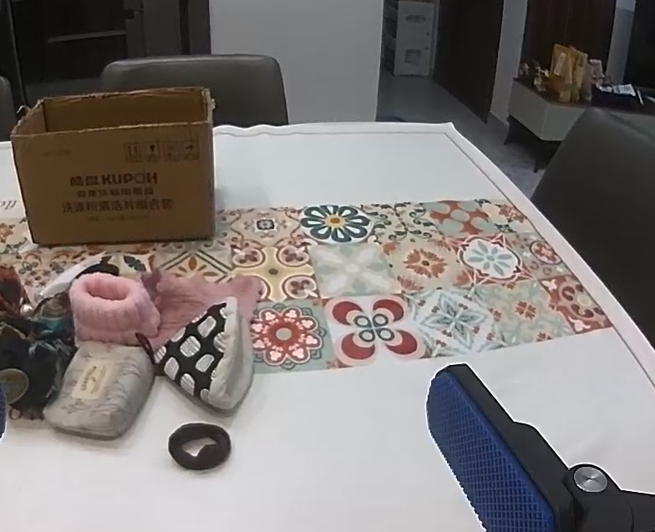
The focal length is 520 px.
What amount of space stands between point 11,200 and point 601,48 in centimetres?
314.9

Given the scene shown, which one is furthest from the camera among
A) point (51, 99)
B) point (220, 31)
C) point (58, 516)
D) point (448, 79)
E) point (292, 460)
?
point (448, 79)

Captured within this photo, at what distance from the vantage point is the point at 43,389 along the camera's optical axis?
367 millimetres

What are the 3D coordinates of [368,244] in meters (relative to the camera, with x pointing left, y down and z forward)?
(-0.052, -0.026, 0.638)

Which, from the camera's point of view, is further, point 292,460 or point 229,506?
point 292,460

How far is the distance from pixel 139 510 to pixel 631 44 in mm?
3360

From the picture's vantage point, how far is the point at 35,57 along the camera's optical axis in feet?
10.034

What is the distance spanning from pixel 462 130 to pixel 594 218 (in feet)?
7.850

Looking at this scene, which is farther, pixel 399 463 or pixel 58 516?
pixel 399 463

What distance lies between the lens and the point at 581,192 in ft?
2.544

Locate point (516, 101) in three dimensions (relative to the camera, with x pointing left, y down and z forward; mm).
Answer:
(-1090, -872, 2644)

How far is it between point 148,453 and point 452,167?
0.657 meters

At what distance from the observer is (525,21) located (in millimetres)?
2484

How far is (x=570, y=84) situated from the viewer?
2371 mm

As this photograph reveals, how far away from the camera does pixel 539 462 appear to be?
0.081 meters

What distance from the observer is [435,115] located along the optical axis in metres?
3.168

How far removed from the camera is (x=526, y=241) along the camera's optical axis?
67.1 cm

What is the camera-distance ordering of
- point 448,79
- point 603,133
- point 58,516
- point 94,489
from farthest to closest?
point 448,79 → point 603,133 → point 94,489 → point 58,516

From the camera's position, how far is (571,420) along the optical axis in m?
0.435

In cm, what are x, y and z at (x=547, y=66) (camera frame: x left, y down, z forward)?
(-131.0, -107.7, 260.5)

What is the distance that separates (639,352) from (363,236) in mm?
373

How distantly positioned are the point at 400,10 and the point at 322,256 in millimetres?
3485

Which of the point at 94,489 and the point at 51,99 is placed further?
the point at 51,99
